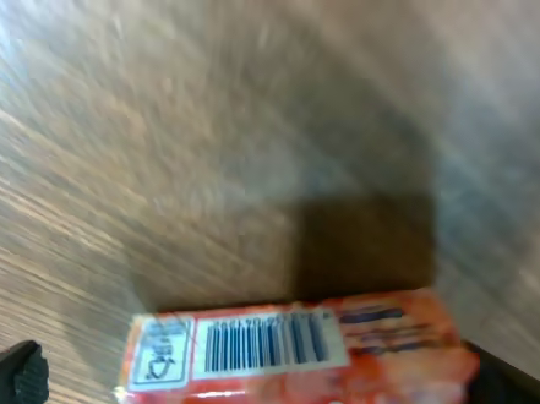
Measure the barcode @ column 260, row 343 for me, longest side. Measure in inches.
1.3
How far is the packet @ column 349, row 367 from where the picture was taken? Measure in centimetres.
8.0
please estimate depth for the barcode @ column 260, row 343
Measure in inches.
3.5
